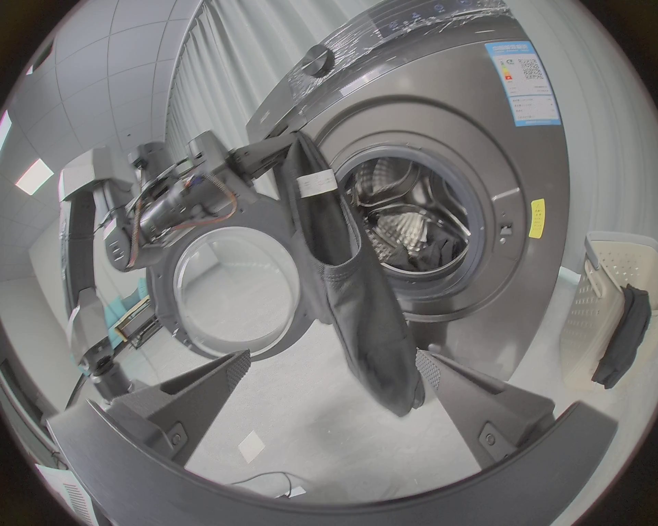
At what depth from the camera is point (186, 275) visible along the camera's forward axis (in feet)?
1.069

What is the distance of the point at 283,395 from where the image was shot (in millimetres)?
577

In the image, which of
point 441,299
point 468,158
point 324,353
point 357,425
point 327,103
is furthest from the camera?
point 324,353

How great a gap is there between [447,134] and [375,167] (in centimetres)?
42.2

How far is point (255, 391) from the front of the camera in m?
0.625

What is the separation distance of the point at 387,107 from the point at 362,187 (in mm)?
447

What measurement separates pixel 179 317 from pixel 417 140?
0.590 metres

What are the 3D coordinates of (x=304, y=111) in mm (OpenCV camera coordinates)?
(-46, -276, 263)

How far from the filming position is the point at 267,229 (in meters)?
0.380

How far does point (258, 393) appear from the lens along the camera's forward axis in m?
0.610

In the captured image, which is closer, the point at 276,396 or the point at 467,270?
the point at 467,270

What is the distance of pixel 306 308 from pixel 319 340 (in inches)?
15.05

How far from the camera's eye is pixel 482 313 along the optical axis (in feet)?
0.898

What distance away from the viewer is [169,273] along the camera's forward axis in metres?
0.311

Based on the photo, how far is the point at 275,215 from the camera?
380mm

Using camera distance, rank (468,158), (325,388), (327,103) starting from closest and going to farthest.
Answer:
(468,158) < (327,103) < (325,388)

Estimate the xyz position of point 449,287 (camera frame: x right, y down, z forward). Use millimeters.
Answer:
(228, 47, 300)

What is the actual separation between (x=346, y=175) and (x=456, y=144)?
7.74 inches

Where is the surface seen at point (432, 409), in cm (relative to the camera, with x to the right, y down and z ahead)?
(28.3, 40.3, 36.0)

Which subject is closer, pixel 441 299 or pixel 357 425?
pixel 441 299

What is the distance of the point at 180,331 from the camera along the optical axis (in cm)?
34.5

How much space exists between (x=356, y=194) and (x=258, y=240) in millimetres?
437

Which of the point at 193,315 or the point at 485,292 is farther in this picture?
the point at 193,315
